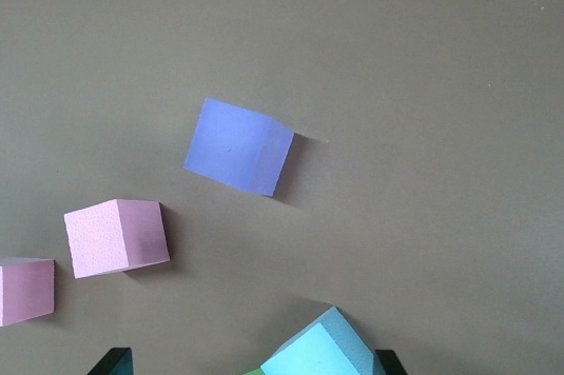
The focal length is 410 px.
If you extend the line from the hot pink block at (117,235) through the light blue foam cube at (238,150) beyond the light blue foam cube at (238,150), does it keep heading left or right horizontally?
right

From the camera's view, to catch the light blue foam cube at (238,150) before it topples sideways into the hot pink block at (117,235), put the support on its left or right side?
left

